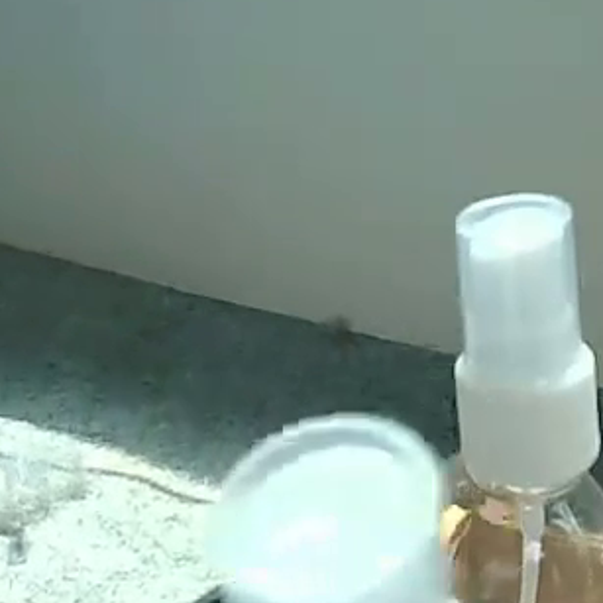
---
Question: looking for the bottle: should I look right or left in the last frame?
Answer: right

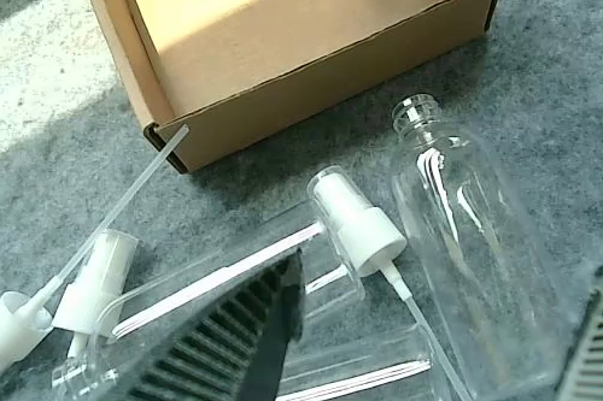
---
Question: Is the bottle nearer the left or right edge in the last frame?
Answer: right

